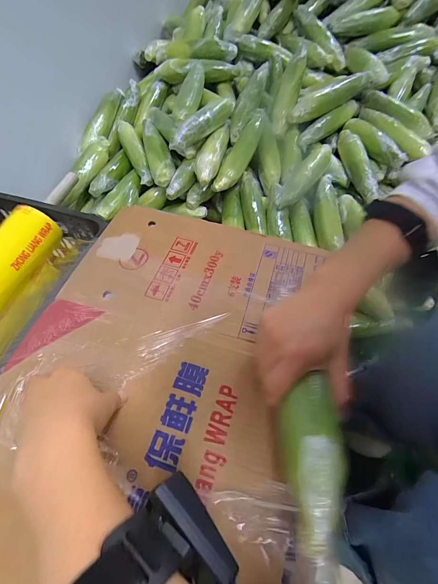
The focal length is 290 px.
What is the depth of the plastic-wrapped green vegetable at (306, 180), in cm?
73.5
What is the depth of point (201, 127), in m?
0.742
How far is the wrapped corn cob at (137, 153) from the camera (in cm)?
81.7
